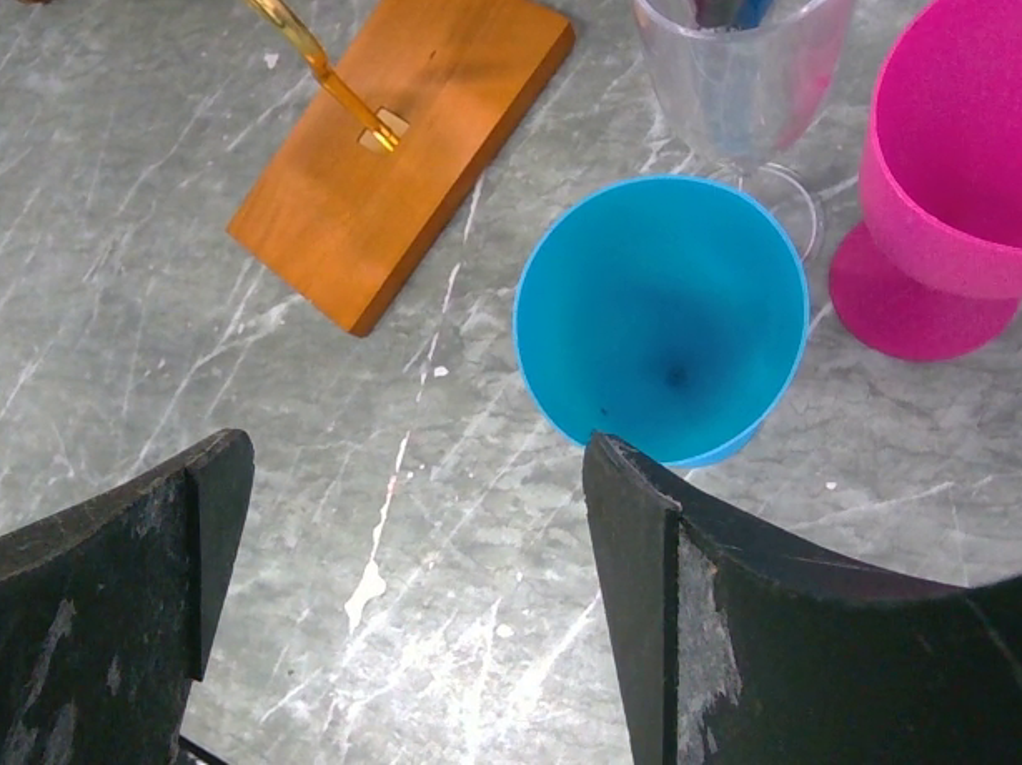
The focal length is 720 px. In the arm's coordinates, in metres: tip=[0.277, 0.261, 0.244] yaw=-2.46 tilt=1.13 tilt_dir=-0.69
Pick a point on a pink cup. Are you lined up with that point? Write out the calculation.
Pink cup: at (997, 175)
Going straight down, the gripper lands at: (615, 493)
Offset right in the image ~ 0.151 m
Offset up in the image ~ 0.102 m
Image right, in the arm's axes = (cos(yaw), sin(yaw)) = (cos(-2.46), sin(-2.46)) = (-0.777, -0.630)
Image up, in the arm's axes = (-sin(yaw), cos(yaw)) = (0.630, -0.777)
Move = offset right * image right + offset up * image up = 0.151 * (-0.777, -0.630) + 0.102 * (0.630, -0.777) = (-0.053, -0.174) m
Goal = tip + move = (0.277, 0.261) + (-0.053, -0.174) = (0.224, 0.087) m
Distance to move = sqrt((-0.053)**2 + (-0.174)**2) = 0.182 m
Lined up (within 0.02 m)? 0.182 >= 0.02, so no
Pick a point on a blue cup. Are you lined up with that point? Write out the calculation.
Blue cup: at (663, 286)
Going straight down, the gripper lands at: (615, 493)
Offset right in the image ~ 0.039 m
Offset up in the image ~ 0.069 m
Image right, in the arm's axes = (cos(yaw), sin(yaw)) = (cos(-2.46), sin(-2.46)) = (-0.777, -0.630)
Image up, in the arm's axes = (-sin(yaw), cos(yaw)) = (0.630, -0.777)
Move = offset right * image right + offset up * image up = 0.039 * (-0.777, -0.630) + 0.069 * (0.630, -0.777) = (0.013, -0.078) m
Goal = tip + move = (0.277, 0.261) + (0.013, -0.078) = (0.290, 0.183) m
Distance to move = sqrt(0.013**2 + (-0.078)**2) = 0.079 m
Lined up (within 0.02 m)? 0.079 >= 0.02, so no
